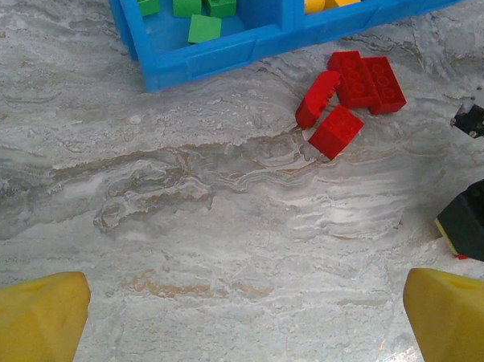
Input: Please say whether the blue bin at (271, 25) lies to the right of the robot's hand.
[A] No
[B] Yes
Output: B
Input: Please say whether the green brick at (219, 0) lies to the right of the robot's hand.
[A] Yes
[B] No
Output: B
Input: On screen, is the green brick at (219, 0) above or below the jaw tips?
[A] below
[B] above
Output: B
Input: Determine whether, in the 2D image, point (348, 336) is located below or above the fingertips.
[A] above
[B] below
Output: B
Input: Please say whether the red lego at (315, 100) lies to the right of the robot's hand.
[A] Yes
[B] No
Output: A
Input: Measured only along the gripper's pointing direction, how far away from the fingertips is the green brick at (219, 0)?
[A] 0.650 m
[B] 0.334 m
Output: B
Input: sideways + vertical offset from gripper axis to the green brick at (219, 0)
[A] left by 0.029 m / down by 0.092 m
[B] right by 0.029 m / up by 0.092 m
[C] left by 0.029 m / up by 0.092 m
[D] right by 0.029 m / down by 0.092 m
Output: C
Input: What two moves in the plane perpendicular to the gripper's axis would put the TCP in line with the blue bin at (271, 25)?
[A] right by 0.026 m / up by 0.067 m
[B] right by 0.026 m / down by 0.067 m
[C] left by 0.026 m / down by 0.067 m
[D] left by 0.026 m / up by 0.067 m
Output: A
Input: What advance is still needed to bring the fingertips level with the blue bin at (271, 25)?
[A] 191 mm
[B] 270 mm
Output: B
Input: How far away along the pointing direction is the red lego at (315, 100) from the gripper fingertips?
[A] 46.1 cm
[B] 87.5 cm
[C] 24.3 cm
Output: C
